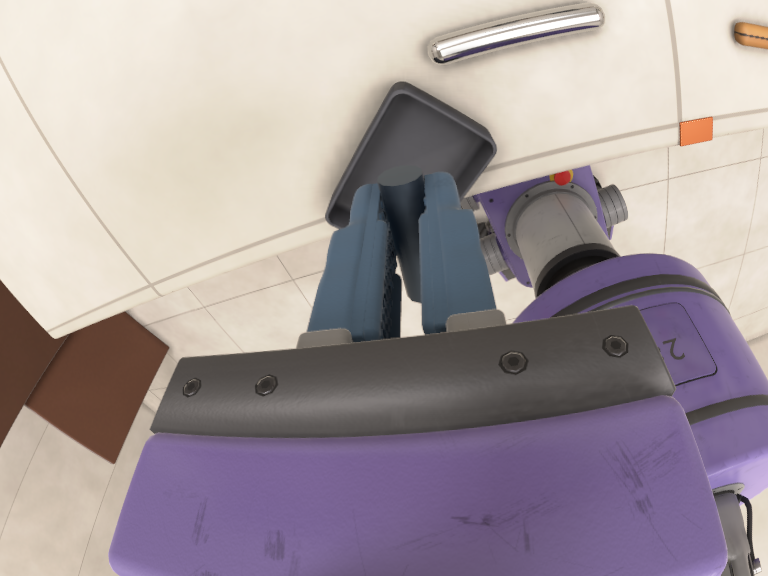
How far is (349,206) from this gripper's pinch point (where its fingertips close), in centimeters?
20.8

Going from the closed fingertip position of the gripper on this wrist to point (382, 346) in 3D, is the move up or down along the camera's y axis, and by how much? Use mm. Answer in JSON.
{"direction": "down", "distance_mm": 41}

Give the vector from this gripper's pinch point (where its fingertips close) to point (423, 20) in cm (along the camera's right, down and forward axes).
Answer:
(1.9, -16.5, 9.2)

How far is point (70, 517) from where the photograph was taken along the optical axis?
1389mm

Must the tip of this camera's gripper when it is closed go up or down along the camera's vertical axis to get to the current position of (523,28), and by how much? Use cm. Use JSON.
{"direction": "up", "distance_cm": 15.0}

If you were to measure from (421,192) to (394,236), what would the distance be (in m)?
0.021

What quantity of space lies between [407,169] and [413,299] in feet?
0.178

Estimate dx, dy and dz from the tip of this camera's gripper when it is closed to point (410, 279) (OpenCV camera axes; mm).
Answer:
(0, 27, 5)

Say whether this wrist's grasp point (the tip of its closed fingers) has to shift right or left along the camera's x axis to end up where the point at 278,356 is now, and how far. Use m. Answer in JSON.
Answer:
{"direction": "left", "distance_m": 0.030}

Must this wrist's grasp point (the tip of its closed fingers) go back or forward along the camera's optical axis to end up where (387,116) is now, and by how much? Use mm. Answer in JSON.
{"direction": "forward", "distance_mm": 143}

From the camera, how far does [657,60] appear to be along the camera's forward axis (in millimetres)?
234

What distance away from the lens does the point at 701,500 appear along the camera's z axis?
34 mm

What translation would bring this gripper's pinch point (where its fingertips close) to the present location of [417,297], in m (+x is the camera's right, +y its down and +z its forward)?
(0.004, 0.034, 0.010)

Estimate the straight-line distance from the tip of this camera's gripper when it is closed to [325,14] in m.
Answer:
0.202

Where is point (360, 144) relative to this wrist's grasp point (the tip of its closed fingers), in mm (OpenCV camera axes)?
(-28, -81, 143)

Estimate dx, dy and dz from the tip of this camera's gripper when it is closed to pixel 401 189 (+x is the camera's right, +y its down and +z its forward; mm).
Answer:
(-4, -2, -23)

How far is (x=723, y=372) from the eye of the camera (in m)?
0.250

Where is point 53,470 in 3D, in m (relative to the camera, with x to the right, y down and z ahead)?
(-1.737, 0.959, 1.410)

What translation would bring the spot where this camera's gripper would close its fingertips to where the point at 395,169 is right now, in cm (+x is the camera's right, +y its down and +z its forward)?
(-0.6, -1.2, -1.3)
